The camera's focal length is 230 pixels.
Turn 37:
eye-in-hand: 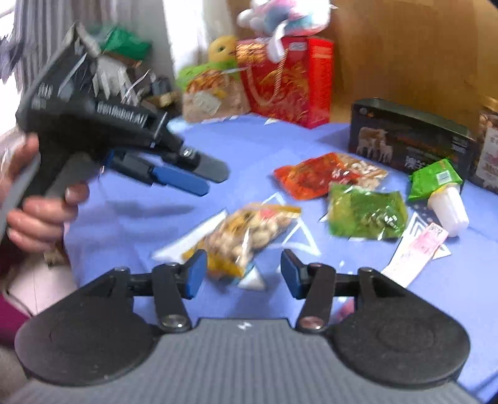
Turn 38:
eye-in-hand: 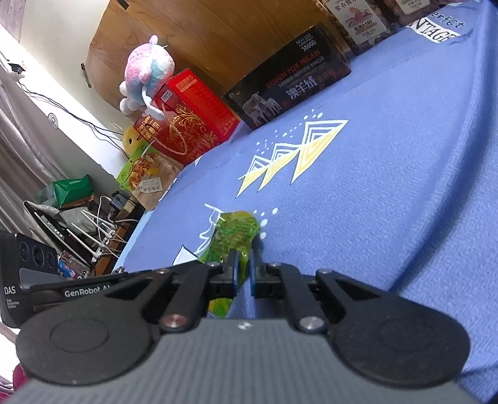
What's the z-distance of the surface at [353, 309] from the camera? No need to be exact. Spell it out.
Six centimetres.
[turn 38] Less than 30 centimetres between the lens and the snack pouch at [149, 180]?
No.
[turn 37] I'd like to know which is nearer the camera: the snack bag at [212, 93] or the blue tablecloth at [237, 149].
The blue tablecloth.
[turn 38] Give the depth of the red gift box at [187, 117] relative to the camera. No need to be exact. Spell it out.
Forty-nine centimetres.
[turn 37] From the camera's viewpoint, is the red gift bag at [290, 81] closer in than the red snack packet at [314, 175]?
No.
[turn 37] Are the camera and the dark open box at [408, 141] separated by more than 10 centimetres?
Yes.
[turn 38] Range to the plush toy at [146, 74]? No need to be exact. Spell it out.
Forty-one centimetres.
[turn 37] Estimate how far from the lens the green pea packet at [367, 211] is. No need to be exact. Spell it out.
Twenty centimetres.
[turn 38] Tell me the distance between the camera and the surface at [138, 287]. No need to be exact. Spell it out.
Eight centimetres.
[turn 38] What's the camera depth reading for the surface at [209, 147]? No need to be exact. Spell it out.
Fifty-three centimetres.
